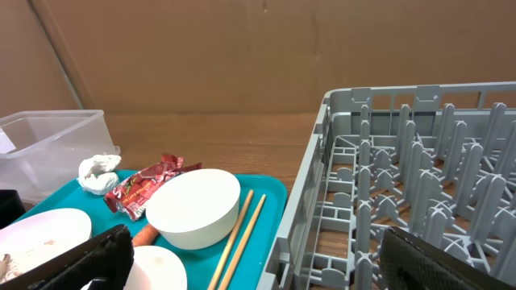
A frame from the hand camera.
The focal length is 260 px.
How far forward must the end effector still travel before its fingertips draw even with the carrot, in centimetres? Leave out the unit.
=> 17.3
How far must the arm move sideways so the gripper is aligned with the carrot, in centimetres? Leave out the unit. Positive means right.
=> -13.7
Is the bowl at (192, 208) to the gripper's left or to its right?
=> left
